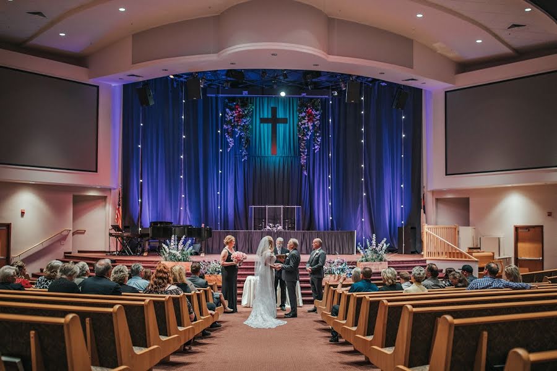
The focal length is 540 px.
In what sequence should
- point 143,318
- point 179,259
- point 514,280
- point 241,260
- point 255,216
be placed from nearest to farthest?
point 143,318, point 514,280, point 241,260, point 179,259, point 255,216

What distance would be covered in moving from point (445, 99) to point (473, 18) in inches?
130

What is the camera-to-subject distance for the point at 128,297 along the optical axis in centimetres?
468

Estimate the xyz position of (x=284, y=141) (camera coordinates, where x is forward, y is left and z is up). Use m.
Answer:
(18.80, -0.20, 1.51)

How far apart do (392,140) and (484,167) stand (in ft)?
11.9

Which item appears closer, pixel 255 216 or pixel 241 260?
pixel 241 260

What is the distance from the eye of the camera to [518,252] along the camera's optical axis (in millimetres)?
14453

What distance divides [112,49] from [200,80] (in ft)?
8.90

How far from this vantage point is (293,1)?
42.6ft

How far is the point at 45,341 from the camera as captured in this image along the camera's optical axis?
9.86ft

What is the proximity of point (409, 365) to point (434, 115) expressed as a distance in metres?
13.3

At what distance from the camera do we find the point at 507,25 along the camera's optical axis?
1261 centimetres

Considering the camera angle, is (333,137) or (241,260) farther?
(333,137)

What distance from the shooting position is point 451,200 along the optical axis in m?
16.3

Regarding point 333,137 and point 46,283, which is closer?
point 46,283

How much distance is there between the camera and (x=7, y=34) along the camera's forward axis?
1341cm

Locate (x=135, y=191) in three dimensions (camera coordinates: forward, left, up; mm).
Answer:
(16484, 4317, -178)

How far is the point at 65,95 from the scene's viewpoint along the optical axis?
47.7 ft

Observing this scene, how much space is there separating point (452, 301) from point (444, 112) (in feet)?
40.8

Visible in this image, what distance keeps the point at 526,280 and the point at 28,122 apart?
1195 centimetres

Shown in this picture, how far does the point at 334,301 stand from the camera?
7.18 m

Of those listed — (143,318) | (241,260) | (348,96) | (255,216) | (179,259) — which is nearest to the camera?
(143,318)

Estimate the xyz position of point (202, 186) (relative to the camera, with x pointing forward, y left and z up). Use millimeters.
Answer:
(18000, 2526, -31)
